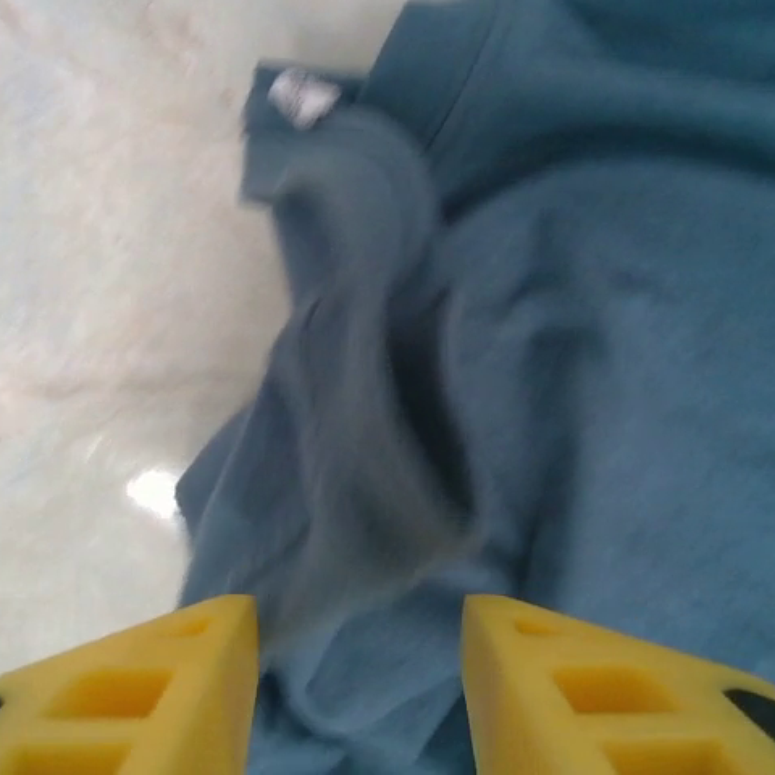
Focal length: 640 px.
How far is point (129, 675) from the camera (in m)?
0.070
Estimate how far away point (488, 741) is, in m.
0.079
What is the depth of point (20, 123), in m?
0.166
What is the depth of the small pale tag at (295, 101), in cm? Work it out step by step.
Physical span ≈ 1.2 cm
Edges: (283, 114), (318, 79)
Apparent span = √((318 - 283)² + (114 - 79)²) = 49 px
Distance = focal length · physical span / apparent span = 640 · 1.2 / 49 = 15.7 cm
